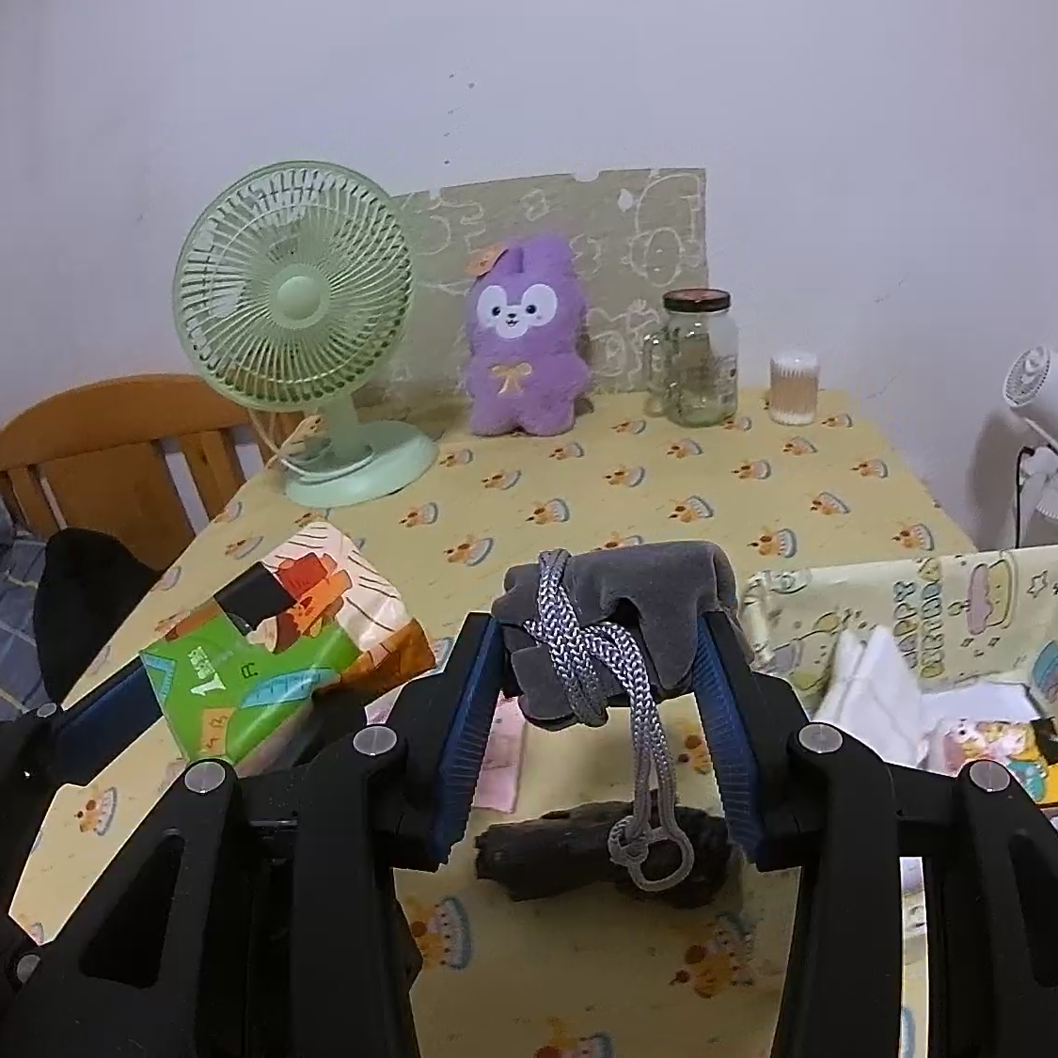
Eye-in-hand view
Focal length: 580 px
Suppose another picture is butted against this photo's left edge. Is the cotton swab tub located at (794, 391) nearer that shared border than the opposite edge? Answer: no
If this scene were split into depth-ordered layers for compositing, would the layer for the purple plush sit below the layer for the grey drawstring pouch? Answer: yes
If the image is given a quarter turn clockwise, would the purple plush end up below or above the green desk fan? Answer: below
Would it be correct to say the purple plush sits farther from the lens than the green desk fan? Answer: yes
Compared with panning left, does panning the camera right carry less or more chance of the green desk fan blocking the middle of the view? Answer: less
If the photo is rotated 90 degrees clockwise, which ends up farther left: the purple plush or the grey drawstring pouch? Answer: the grey drawstring pouch
